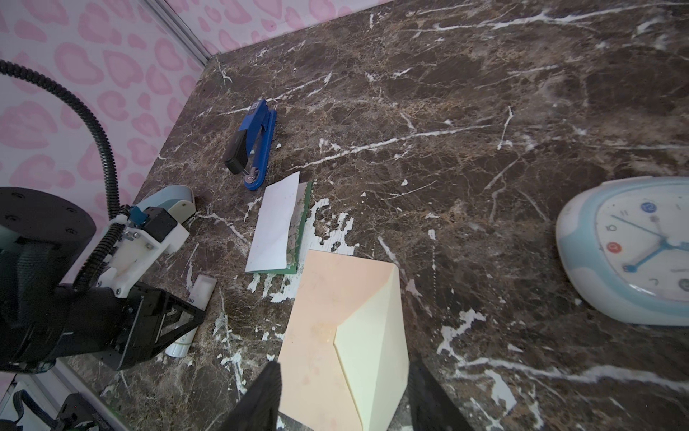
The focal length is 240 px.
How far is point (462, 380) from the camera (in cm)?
20.2
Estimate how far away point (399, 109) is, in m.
0.334
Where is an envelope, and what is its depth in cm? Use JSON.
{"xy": [343, 360], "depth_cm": 24.3}
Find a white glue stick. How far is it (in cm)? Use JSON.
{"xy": [199, 293], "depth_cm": 32.6}
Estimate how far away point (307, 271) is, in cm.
29.7
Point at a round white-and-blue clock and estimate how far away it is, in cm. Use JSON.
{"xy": [623, 225], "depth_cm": 17.2}
